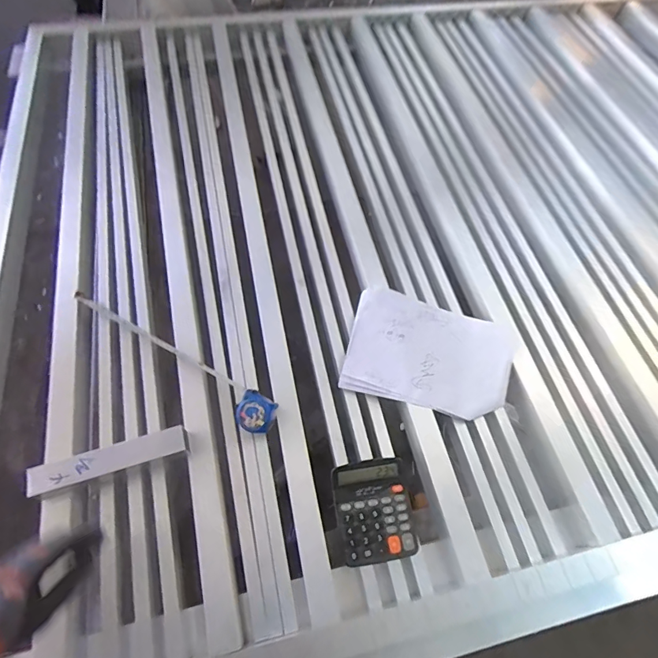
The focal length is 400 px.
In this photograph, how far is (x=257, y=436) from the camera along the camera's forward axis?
0.69 meters

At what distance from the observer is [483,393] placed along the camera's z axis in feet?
2.38

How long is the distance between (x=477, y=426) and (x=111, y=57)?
1.33 meters

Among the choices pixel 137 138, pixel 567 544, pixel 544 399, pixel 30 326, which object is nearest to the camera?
pixel 567 544

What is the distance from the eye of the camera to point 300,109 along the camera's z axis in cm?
109.5

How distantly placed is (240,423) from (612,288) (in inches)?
34.07

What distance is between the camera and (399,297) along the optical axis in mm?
812

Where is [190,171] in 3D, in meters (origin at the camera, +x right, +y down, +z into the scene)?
(-0.344, -0.390, 1.001)

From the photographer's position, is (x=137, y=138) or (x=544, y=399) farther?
(x=137, y=138)

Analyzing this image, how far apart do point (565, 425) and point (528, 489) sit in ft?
0.49

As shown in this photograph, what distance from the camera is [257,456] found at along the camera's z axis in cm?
68.3

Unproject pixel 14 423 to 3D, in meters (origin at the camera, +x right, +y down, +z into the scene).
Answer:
(-1.043, 0.315, 1.341)

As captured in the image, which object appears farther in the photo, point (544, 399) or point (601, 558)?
point (544, 399)

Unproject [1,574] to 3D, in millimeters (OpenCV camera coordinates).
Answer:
(-335, 251, 413)

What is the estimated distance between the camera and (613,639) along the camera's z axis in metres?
1.07

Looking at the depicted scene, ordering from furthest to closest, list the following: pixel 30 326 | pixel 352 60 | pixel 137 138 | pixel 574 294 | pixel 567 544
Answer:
pixel 30 326, pixel 352 60, pixel 137 138, pixel 574 294, pixel 567 544

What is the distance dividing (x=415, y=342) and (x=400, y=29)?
110.4 centimetres

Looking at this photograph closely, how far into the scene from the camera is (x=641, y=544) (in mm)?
625

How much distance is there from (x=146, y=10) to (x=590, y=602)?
200.9 cm

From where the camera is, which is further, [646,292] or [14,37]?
[14,37]

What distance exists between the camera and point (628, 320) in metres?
0.88

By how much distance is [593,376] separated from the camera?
0.81m

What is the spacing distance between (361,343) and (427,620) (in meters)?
0.43
